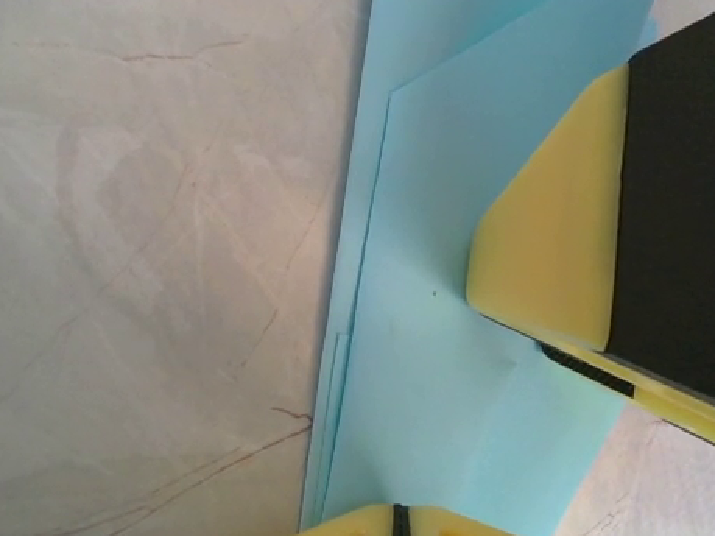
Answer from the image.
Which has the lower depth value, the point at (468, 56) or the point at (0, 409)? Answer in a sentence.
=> Of the two, the point at (468, 56) and the point at (0, 409), the one nearest the camera is the point at (0, 409).
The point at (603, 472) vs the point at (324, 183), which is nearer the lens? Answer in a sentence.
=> Of the point at (603, 472) and the point at (324, 183), the camera is closer to the point at (324, 183).
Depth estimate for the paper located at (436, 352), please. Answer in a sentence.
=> The paper located at (436, 352) is at a depth of 4.2 inches.
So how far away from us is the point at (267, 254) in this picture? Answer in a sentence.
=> The camera's distance to the point at (267, 254) comes out to 3.4 inches.
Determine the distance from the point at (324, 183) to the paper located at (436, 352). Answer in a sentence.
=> The paper located at (436, 352) lies at a distance from the point at (324, 183) of about 1.4 inches.
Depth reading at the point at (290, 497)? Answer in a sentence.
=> The camera is separated from the point at (290, 497) by 3.4 inches.
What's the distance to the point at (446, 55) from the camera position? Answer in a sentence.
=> From the viewpoint of this photo, the point at (446, 55) is 4.4 inches away.
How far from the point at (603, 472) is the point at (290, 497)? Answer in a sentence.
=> As the crow flies, the point at (290, 497) to the point at (603, 472) is 3.4 inches.
